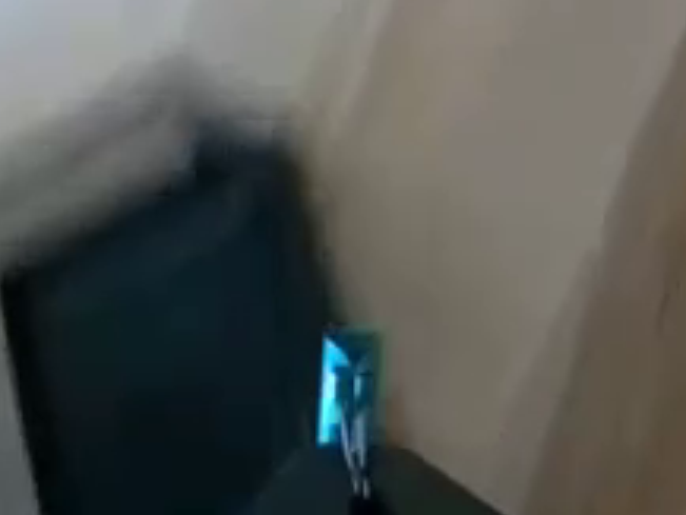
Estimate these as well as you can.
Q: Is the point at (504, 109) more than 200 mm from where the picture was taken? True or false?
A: true
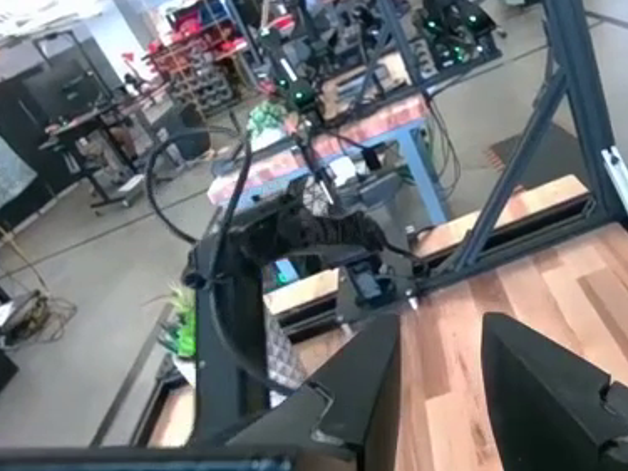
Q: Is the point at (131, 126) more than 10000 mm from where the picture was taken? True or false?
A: false
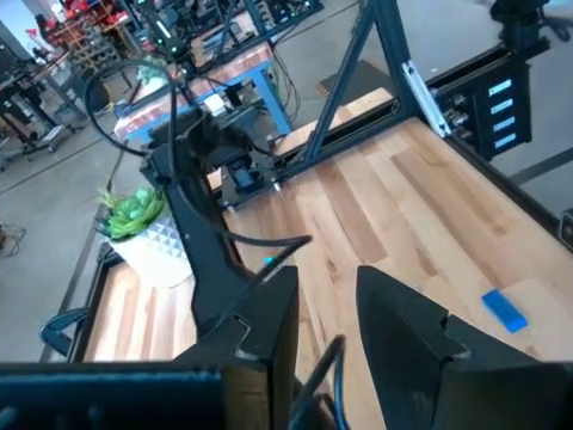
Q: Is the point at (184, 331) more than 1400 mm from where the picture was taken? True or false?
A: false
